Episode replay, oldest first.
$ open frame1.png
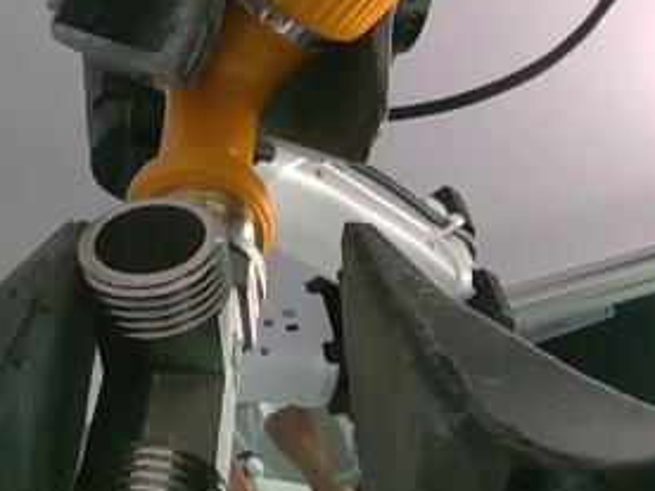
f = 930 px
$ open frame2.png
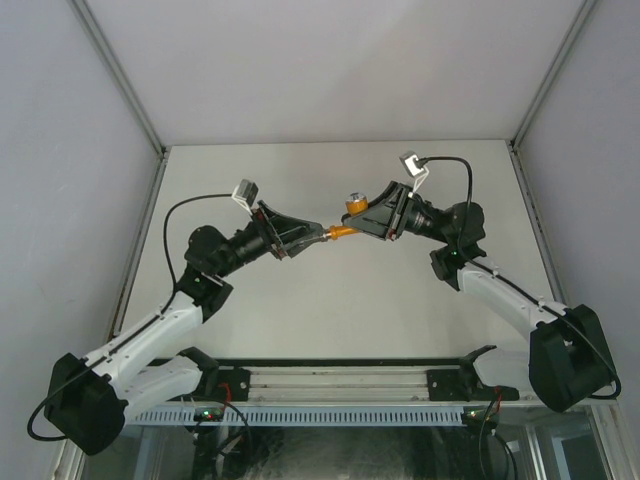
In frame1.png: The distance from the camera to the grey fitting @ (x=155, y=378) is 13.5 cm.
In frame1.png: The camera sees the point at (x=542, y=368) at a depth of 9.3 cm.
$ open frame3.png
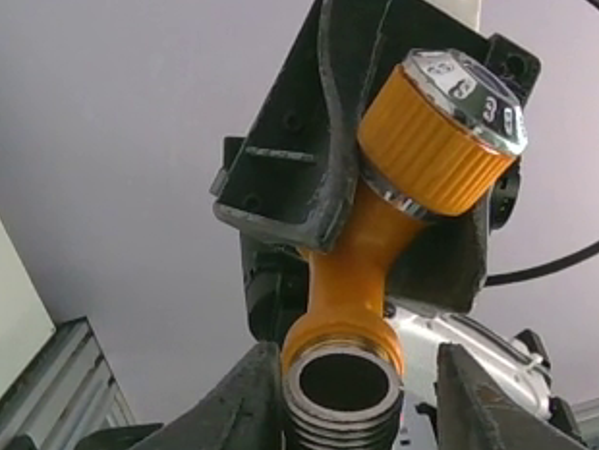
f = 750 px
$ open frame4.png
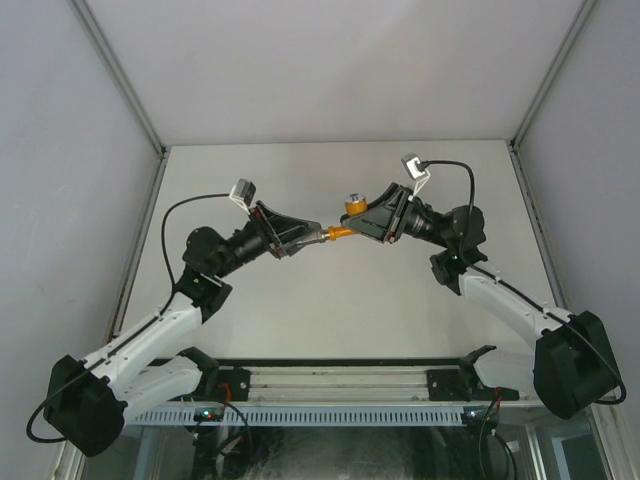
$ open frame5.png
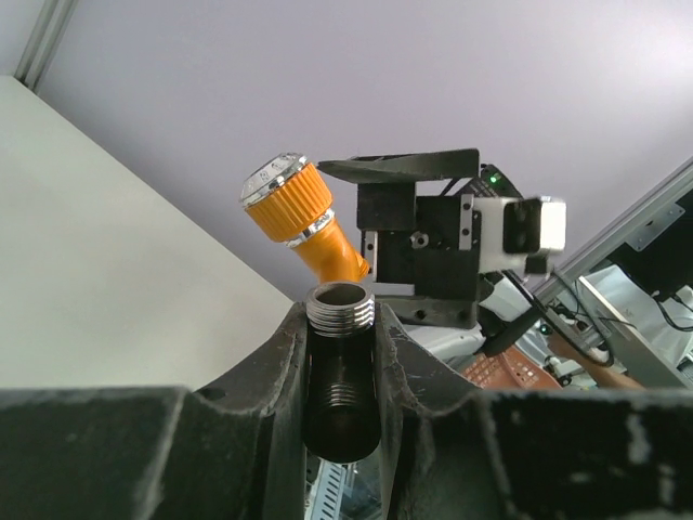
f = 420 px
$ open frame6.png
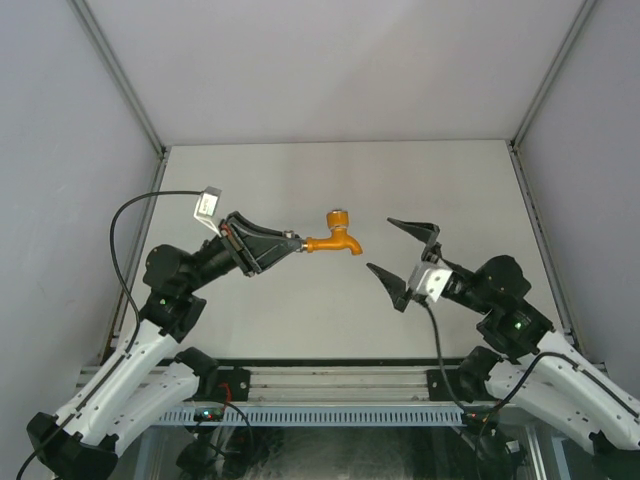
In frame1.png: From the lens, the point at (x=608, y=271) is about 91.6 cm away.
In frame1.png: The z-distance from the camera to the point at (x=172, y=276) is 13.1 cm.
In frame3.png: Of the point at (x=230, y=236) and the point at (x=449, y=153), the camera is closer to the point at (x=449, y=153).
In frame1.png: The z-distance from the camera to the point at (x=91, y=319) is 13.0 cm.
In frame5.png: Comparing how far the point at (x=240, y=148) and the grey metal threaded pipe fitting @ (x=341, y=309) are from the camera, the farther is the point at (x=240, y=148).
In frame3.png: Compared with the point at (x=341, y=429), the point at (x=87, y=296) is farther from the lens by 69.7 cm.
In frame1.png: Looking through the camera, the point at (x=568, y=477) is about 5.3 cm away.
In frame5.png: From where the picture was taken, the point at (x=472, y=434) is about 4.5 cm away.
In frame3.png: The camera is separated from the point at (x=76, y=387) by 76.4 cm.
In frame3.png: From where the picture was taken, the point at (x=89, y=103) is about 77.3 cm away.
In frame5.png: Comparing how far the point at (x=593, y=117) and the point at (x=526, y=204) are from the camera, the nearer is the point at (x=526, y=204).
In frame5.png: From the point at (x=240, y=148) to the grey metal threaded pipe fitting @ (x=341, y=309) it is 76.0 cm.
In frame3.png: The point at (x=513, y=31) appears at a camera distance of 73.9 cm.
